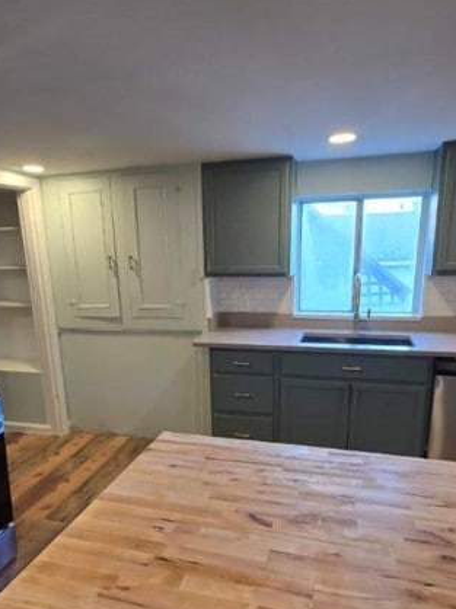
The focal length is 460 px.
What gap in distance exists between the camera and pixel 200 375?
10.6 feet

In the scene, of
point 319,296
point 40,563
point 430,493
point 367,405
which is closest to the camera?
point 40,563

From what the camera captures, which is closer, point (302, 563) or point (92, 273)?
point (302, 563)

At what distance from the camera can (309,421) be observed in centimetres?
299

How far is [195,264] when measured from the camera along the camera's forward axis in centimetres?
337

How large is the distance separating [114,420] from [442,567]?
3.19 m

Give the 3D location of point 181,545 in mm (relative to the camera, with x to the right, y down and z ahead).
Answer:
(-103, 532, 943)

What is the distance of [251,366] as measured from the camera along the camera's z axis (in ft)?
10.1

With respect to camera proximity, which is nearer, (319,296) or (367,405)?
(367,405)

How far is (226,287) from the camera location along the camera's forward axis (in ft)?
11.9

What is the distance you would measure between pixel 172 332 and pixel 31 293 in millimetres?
1179

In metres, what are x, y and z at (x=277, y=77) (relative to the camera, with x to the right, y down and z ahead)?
(0.16, -0.75, 1.73)

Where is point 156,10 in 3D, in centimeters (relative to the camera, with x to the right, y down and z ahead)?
(-18, -70, 124)

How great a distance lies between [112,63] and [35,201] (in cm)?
230

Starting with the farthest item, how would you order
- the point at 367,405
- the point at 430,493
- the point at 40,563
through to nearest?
the point at 367,405 > the point at 430,493 > the point at 40,563

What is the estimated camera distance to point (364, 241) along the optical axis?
11.4 feet

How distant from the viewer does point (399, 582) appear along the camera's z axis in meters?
0.85

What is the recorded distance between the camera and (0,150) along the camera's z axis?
104 inches

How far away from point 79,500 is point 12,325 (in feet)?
6.14

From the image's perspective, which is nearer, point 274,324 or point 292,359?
point 292,359

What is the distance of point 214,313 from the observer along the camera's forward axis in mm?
3613

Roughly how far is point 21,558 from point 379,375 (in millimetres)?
2278

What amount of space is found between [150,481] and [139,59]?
1.26 metres
